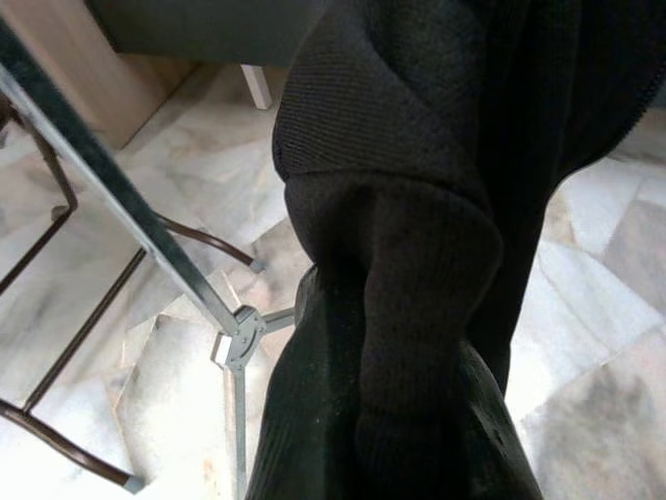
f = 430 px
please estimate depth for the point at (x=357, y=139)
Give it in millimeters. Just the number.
60
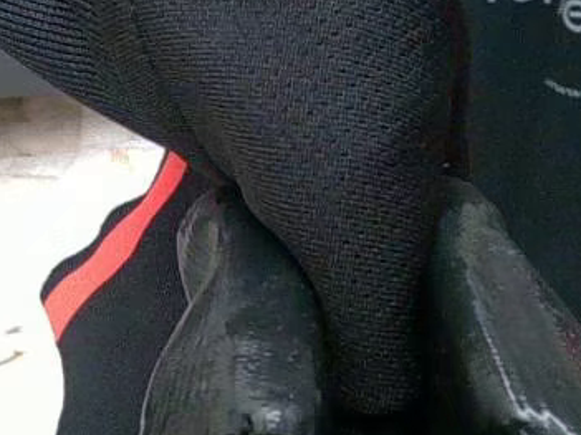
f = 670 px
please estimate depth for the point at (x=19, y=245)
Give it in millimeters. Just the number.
1190
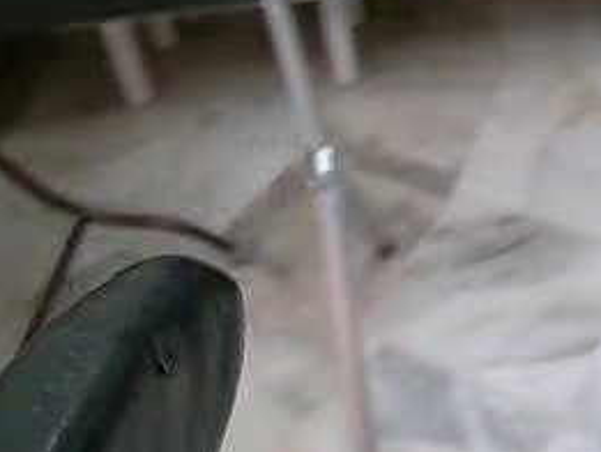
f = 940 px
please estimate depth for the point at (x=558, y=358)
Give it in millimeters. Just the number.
1081
